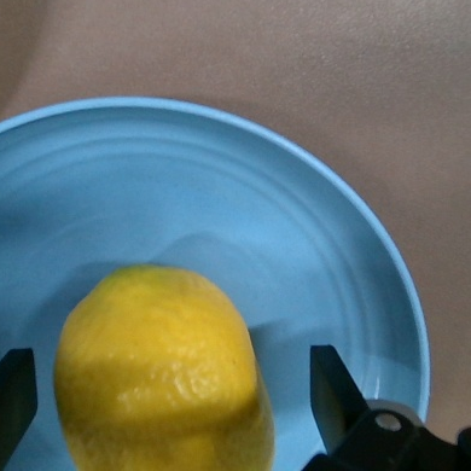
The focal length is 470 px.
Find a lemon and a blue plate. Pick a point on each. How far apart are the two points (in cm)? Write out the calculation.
Lemon: pixel (160, 389), depth ≈ 12.1 cm
Blue plate: pixel (71, 192), depth ≈ 15.5 cm
Gap in the image plane ≈ 6.0 cm
Depth gap = 15.5 - 12.1 = 3.4 cm
Total distance = √(gap in the image plane² + depth gap²) = √(6.0² + 3.4²) = 6.9 cm
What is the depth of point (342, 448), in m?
0.09
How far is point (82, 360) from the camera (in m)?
0.13
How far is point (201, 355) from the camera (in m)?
0.13
